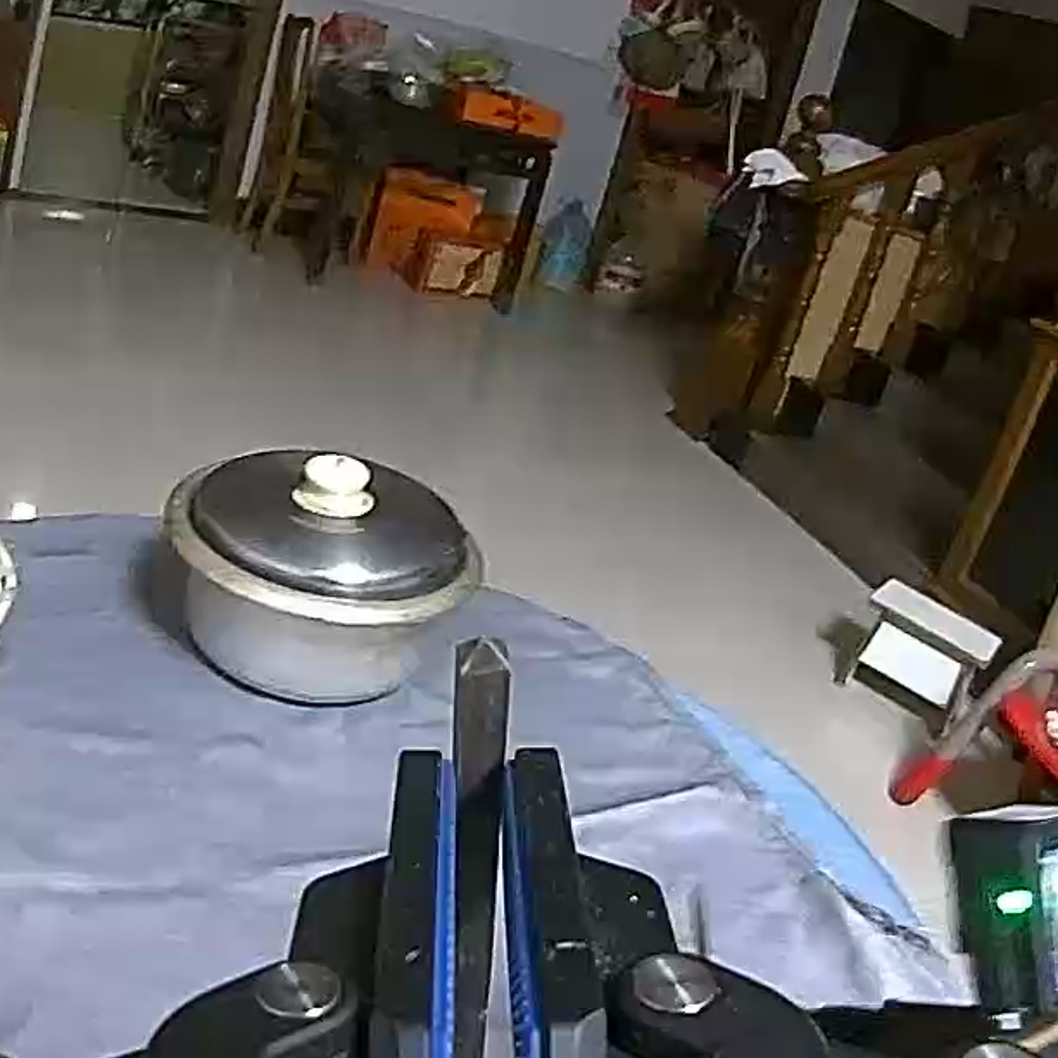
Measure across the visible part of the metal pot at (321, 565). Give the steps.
True size ≈ 19.8 cm
Edge pixels: (187, 605), (469, 538)
Size in pixels = √((469 - 187)² + (605 - 538)²) = 290 px
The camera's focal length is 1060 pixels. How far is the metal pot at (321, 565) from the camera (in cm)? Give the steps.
Depth = focal length × true size / size in pixels = 1060 × 19.8 / 290 = 72.4 cm
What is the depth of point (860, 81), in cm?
532.7
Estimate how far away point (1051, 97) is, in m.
4.70
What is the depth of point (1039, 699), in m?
1.73
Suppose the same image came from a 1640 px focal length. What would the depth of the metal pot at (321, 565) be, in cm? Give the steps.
Depth = focal length × true size / size in pixels = 1640 × 19.8 / 290 = 112.0 cm
